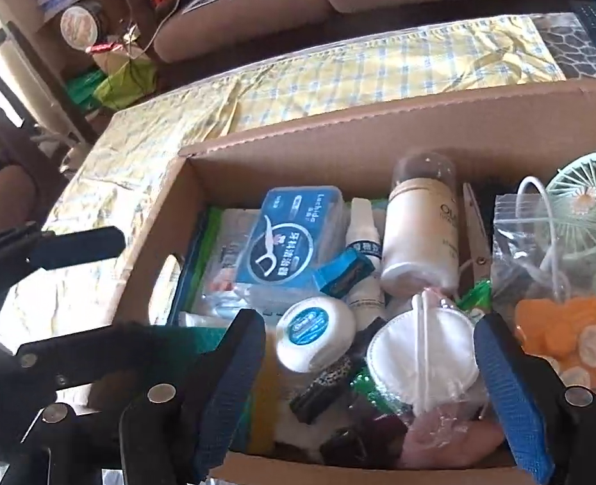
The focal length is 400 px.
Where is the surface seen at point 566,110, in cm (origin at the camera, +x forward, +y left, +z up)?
(20.3, -17.3, 8.6)

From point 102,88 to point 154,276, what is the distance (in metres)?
1.410

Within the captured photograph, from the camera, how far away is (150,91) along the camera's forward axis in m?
1.366

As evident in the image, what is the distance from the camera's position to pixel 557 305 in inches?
6.66

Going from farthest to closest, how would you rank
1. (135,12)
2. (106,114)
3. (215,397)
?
(106,114), (135,12), (215,397)

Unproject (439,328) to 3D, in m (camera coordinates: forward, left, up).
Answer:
(0.180, -0.067, -0.042)

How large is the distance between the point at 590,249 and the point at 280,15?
1.011 metres

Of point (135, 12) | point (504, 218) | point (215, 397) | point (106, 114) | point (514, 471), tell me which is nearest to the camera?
point (215, 397)

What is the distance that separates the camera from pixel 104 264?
0.428 m

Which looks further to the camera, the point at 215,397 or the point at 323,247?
the point at 323,247

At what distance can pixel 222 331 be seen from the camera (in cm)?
22.5

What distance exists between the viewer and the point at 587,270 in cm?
17.5

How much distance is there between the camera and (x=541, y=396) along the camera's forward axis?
69mm

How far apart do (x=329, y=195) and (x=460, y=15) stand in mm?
829

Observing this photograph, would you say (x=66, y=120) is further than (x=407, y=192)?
Yes

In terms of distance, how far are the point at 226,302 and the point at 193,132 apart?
11.91 inches

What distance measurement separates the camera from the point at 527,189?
0.780ft

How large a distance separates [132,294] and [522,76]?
41.4cm

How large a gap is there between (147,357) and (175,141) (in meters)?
0.349

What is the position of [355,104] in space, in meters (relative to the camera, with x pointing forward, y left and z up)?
(0.419, -0.061, 0.153)

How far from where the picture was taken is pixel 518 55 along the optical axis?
362mm

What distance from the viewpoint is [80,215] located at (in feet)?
1.728

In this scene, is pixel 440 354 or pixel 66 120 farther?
pixel 66 120
